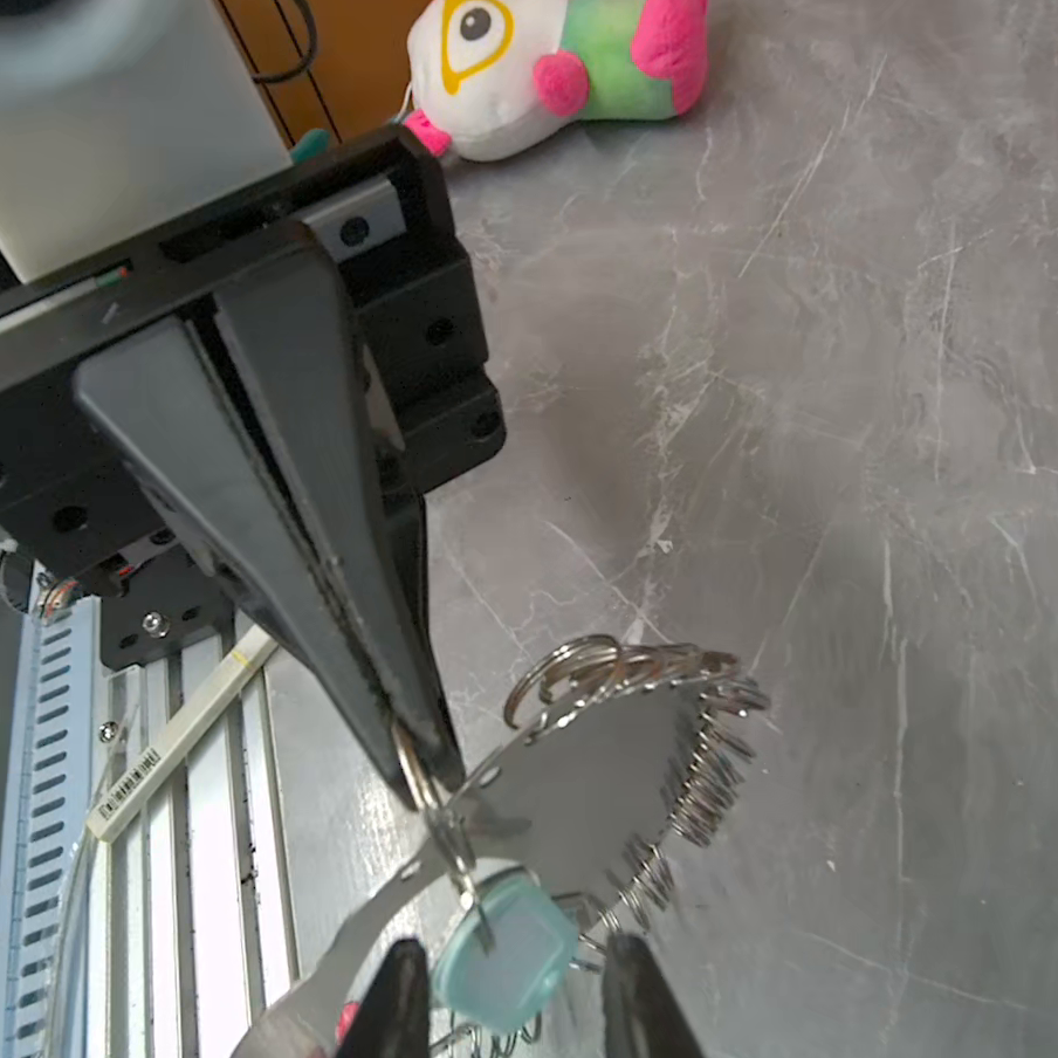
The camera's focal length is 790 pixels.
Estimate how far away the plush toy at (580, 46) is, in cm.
45.8
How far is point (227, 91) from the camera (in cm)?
12.7
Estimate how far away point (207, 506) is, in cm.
11.7
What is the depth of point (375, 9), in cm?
58.9
